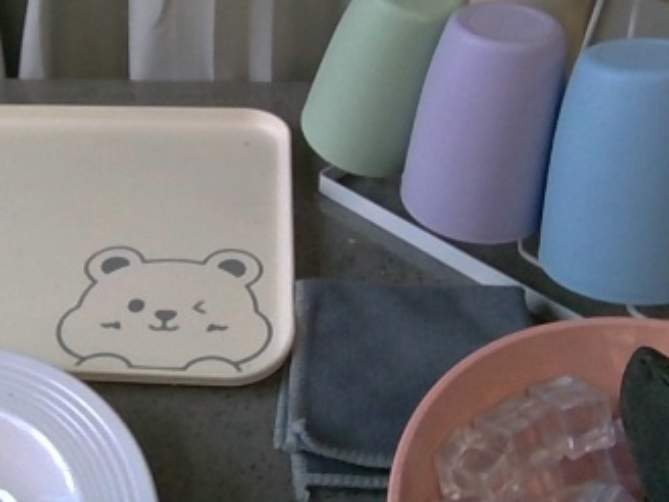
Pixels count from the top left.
[request] Let me know the depth of the grey cloth at <392, 364>. (Unit: mm) A rough figure will do.
[reply] 408 mm
[request] Distance between the grey cloth at <392, 364> and pixel <268, 362> please
(Unit: mm) A rough figure will do.
[reply] 61 mm
[request] How far into the scene is pixel <380, 203>, counting from the camera? (Unit: mm) A rough figure will do.
[reply] 532 mm
[request] Say the depth of pixel <415, 186>. (Unit: mm) A rough figure will do.
[reply] 435 mm
[request] Length of the straight line joining pixel <380, 203> and pixel <329, 139>? (Unit: mm) A rough figure will do.
[reply] 75 mm
